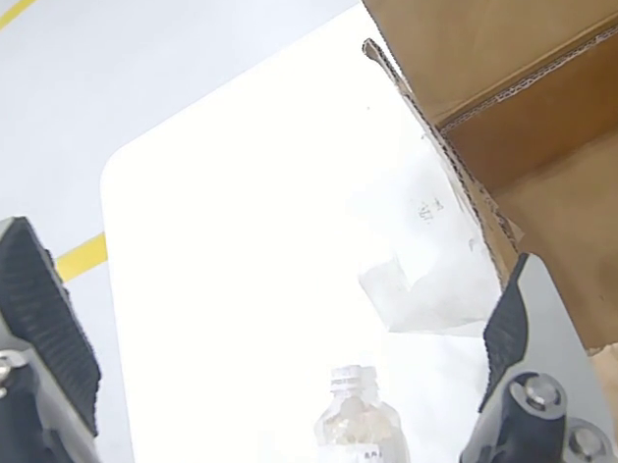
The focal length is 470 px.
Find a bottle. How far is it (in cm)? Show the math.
Position in the image: (362, 451)
Endpoints: (318, 451), (404, 439)
Apparent size = sqrt((404 - 318)**2 + (451 - 439)**2) = 87 px
True size ~ 8.2 cm
Distance from the camera = focal length * true size / apparent size = 470 * 8.2 / 87 = 44.3 cm
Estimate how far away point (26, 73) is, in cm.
201.6
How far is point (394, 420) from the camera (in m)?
0.424
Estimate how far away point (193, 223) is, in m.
0.587
